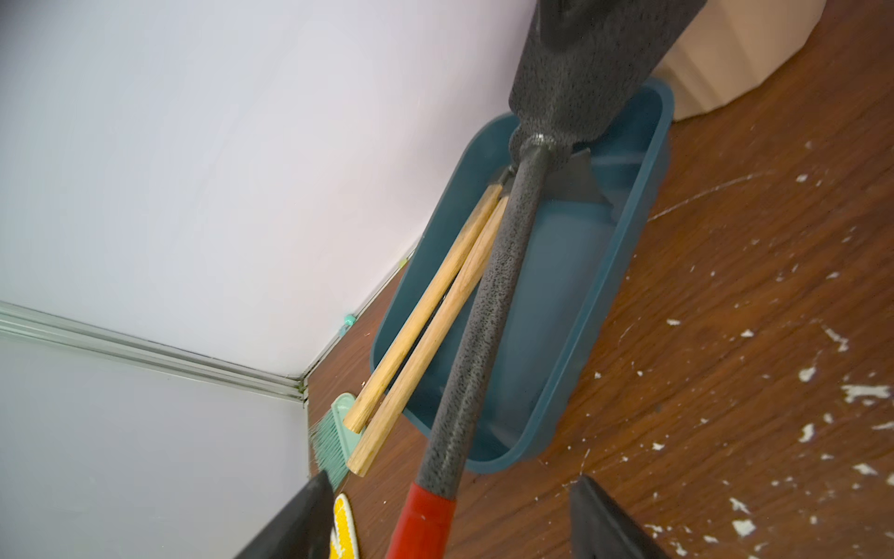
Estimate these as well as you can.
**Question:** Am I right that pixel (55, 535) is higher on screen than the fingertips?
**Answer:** No.

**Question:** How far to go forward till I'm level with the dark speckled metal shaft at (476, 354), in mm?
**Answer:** 81 mm.

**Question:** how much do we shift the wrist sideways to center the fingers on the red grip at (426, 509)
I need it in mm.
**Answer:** Left by 10 mm.

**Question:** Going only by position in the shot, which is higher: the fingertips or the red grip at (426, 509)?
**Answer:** The fingertips.

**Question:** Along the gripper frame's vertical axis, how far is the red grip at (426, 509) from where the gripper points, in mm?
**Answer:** Down by 53 mm.

